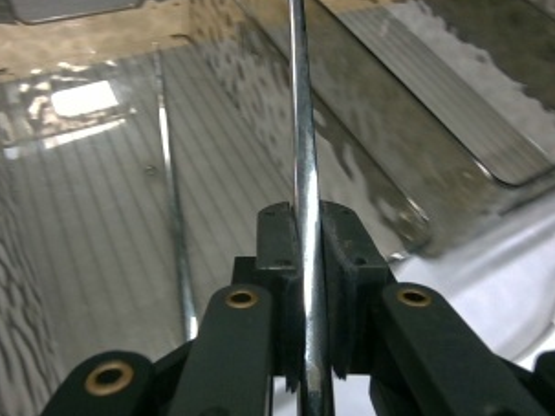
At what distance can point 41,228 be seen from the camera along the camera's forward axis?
8.36 inches

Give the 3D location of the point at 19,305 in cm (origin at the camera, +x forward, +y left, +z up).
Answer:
(15.2, 10.0, -3.8)

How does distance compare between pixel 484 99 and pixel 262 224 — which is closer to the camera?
pixel 262 224

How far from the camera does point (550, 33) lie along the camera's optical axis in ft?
0.887

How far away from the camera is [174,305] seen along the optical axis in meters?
0.198

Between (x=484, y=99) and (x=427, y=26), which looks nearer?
(x=484, y=99)

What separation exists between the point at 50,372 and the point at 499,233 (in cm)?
26.0

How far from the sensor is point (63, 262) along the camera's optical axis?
20.3 centimetres

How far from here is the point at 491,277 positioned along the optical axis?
0.783 feet

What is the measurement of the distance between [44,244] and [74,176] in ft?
0.151

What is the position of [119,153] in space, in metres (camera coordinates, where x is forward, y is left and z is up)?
(0.247, 0.099, 0.035)

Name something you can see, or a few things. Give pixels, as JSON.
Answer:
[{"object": "rod", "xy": [301, 125]}]

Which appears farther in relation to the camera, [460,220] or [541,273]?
[541,273]

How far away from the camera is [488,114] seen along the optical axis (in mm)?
321

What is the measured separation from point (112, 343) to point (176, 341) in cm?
3.0

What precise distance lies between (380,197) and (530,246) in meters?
0.141

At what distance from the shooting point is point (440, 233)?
21.6cm

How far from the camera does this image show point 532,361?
20.9 centimetres
